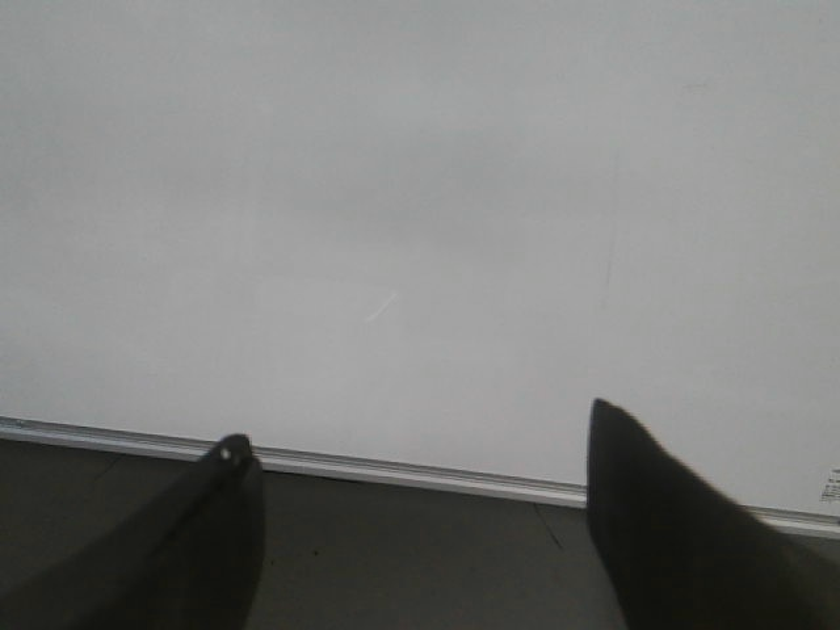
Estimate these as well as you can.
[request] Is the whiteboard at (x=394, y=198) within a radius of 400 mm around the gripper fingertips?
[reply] Yes.
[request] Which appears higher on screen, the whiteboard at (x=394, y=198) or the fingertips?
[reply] The whiteboard at (x=394, y=198).
